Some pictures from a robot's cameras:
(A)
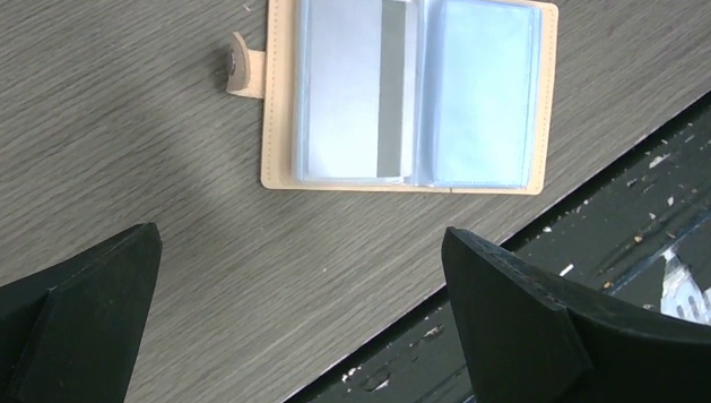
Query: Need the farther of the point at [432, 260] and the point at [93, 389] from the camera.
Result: The point at [432, 260]
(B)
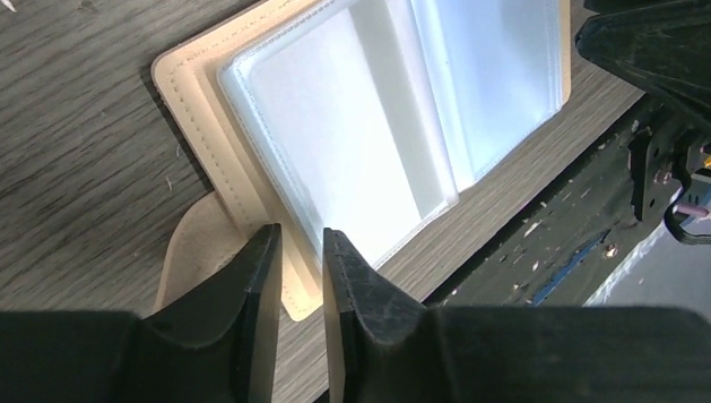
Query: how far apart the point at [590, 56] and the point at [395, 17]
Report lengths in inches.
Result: 2.5 inches
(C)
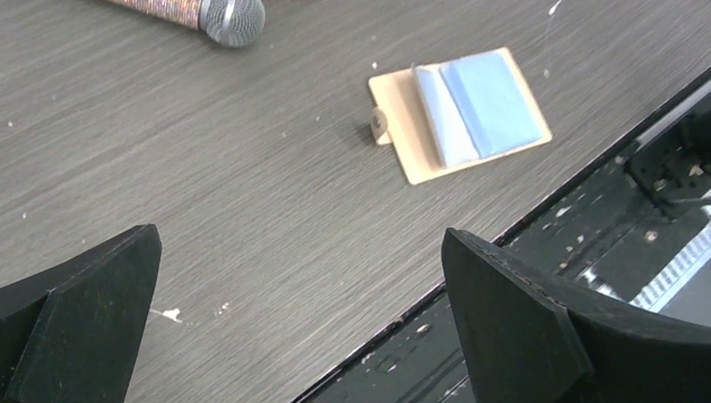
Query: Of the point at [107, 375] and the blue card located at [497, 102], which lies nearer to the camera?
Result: The point at [107, 375]
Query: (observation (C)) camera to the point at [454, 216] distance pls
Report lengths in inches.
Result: 17.0 inches
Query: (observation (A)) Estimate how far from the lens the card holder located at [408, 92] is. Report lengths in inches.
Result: 9.6 inches
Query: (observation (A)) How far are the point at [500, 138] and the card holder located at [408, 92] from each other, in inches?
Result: 2.3 inches
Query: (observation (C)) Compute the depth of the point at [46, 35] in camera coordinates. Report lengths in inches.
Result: 14.3 inches
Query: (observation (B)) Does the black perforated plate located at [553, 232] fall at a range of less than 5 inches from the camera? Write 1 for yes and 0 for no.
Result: 0
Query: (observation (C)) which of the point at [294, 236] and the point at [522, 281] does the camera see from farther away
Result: The point at [294, 236]
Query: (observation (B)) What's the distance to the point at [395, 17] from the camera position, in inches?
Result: 5.9 inches
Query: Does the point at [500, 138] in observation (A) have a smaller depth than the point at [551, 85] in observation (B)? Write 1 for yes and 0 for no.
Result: 0
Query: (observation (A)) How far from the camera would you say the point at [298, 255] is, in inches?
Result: 9.4 inches
